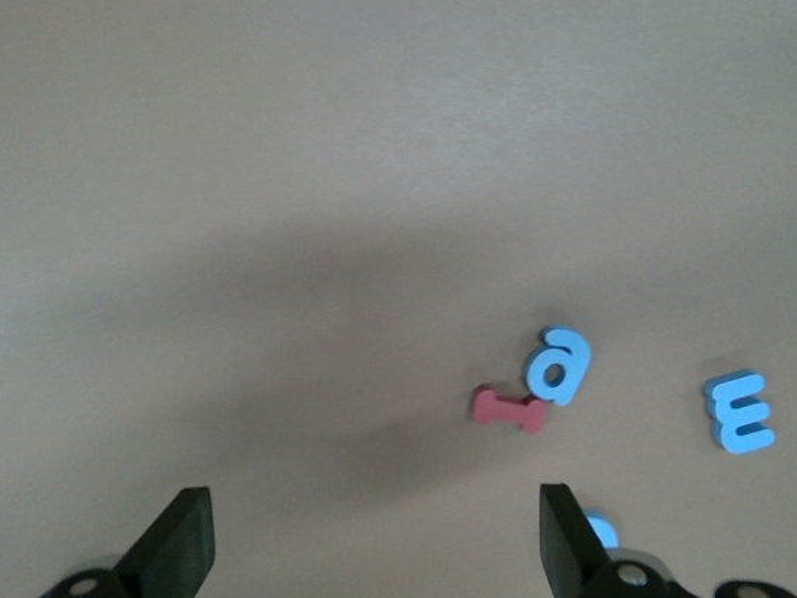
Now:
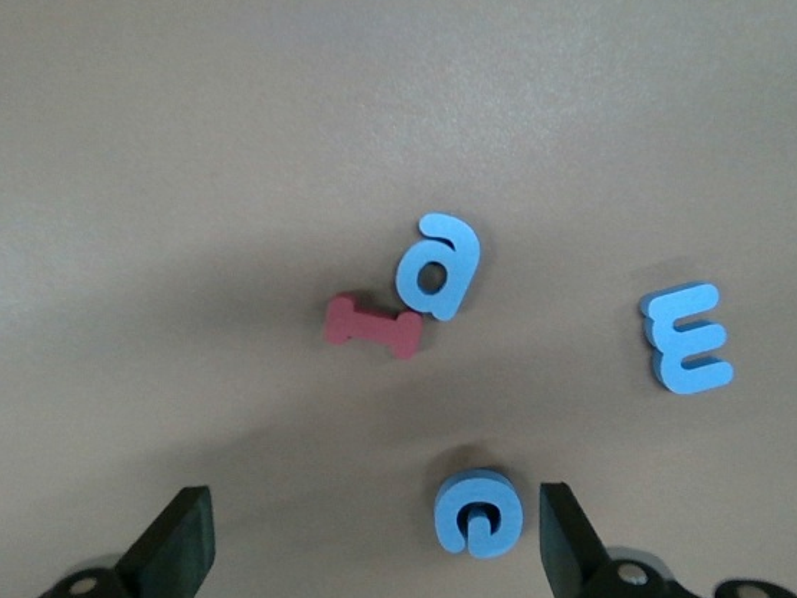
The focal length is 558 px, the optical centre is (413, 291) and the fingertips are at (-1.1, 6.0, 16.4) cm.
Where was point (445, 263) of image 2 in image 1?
[564, 364]
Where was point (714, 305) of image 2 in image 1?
[761, 389]
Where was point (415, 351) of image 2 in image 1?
[539, 427]
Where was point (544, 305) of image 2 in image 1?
[634, 389]
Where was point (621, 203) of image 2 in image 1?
[691, 310]
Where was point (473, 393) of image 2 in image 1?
[580, 454]
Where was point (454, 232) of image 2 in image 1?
[571, 342]
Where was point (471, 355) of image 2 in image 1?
[579, 428]
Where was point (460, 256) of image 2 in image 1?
[575, 359]
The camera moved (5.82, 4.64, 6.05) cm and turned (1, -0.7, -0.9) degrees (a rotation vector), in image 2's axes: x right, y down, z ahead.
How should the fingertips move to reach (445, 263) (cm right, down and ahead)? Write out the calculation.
Same point in image 1: (564, 364)
Lens distortion: small
With the camera's turn undone = (564, 364) rotated by (-1, 0.7, 0.9) degrees = (570, 377)
Parallax in x = 570 − 445 = 125 px
Pixels from centre = 570 − 413 = 157 px
Depth = (focal length × move right − pixels from centre × move ahead) / parallax = (558 × 5.82 − 157 × 6.05) / 125 = (3247.56 − 949.85) / 125 = 2297.71 / 125 = 18.4 cm
Right of the camera = (x − centre x) × depth / focal length = (445 − 413) × 18.4 / 558 = 1.1 cm
Down from the camera = (y − centre y) × depth / focal length = (263 − 291) × 18.4 / 558 = -0.9 cm
From the fingertips = (right, down, depth) − fingertips = (1.1, -0.9, 18.4) − (-1.1, 6.0, 16.4) = (2.2, -6.9, 2.0) cm
If I closed now, would that point be between the fingertips? no
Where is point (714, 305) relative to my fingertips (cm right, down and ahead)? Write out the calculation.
Same point in image 1: (761, 389)
Lens distortion: small
With the camera's turn undone = (761, 389) rotated by (-1, 0.7, 0.9) degrees = (770, 405)
Parallax in y = 405 − 305 = 100 px
Pixels from centre = 405 − 291 = 114 px
Depth = (focal length × move down − pixels from centre × move ahead) / parallax = (558 × 4.64 − 114 × 6.05) / 100 = (2589.12 − 689.7) / 100 = 1899.42 / 100 = 19.0 cm
Right of the camera = (x − centre x) × depth / focal length = (714 − 413) × 19.0 / 558 = 10.2 cm
Down from the camera = (y − centre y) × depth / focal length = (305 − 291) × 19.0 / 558 = 0.5 cm
From the fingertips = (right, down, depth) − fingertips = (10.2, 0.5, 19.0) − (-1.1, 6.0, 16.4) = (11.3, -5.5, 2.6) cm
If I closed now, would that point be between the fingertips? no
